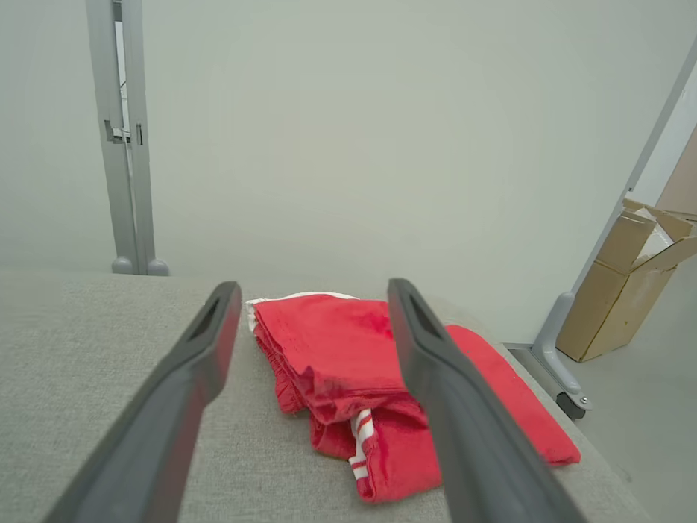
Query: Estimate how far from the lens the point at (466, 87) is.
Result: 67.0 cm
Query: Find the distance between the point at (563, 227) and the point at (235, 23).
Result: 75.5 cm
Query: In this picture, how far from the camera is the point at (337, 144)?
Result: 67.2 cm
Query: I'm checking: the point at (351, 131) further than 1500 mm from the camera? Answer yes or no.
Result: no
